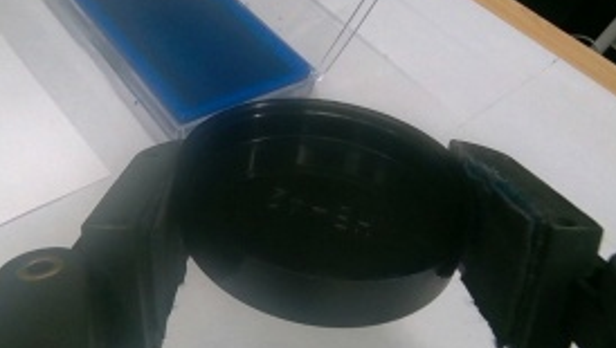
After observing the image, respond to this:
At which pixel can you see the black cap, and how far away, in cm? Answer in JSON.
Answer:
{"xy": [320, 221], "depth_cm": 8.3}

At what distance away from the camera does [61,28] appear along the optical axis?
25.2cm

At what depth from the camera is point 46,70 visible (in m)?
0.229

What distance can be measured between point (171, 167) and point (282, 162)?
23 mm

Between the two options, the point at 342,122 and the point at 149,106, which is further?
the point at 149,106

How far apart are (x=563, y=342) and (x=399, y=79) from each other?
250 millimetres

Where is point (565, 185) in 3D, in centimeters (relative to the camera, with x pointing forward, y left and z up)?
(28.3, -14.4, -0.6)

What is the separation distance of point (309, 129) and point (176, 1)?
0.686ft

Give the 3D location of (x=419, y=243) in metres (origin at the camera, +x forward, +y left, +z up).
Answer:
(0.079, -0.018, -0.011)

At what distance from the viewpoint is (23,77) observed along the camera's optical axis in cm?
22.2

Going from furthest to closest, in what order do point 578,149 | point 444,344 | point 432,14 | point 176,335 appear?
point 432,14
point 578,149
point 444,344
point 176,335

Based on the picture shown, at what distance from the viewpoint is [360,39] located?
325 millimetres

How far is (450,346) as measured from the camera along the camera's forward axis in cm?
19.6

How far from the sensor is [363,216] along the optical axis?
0.084 m

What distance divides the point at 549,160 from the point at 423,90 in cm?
8.3

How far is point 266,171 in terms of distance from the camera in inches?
3.61

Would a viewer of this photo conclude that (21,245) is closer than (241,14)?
Yes

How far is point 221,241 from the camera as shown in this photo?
7.0 cm
